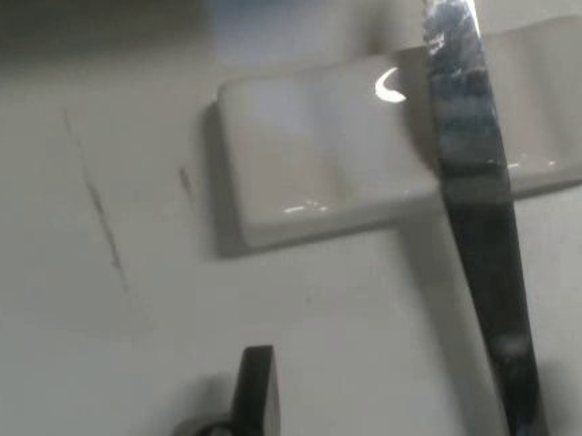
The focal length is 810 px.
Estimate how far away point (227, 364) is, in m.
0.210
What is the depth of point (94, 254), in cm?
21.4
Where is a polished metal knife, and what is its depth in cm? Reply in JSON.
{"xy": [471, 156], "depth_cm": 20.1}
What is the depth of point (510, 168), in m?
0.205
